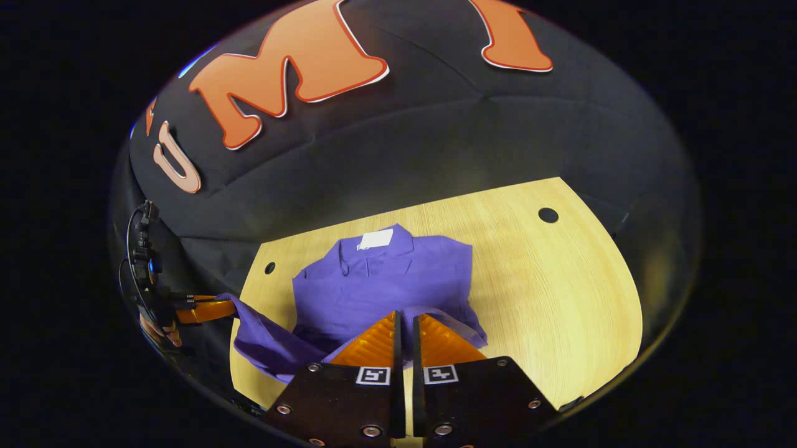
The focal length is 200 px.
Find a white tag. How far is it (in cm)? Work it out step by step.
Position in the image: (375, 238)
Edge pixels: (360, 242), (392, 236)
Span in pixels = √((392 - 360)² + (242 - 236)²) = 33 px
Actual span ≈ 8.2 cm
Depth = focal length × actual span / span in pixels = 200 × 8.2 / 33 = 49.7 cm
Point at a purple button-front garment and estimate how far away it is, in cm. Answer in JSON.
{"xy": [408, 275], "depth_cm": 39.0}
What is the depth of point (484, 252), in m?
0.391
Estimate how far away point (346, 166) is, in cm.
37.5
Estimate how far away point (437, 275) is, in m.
0.370
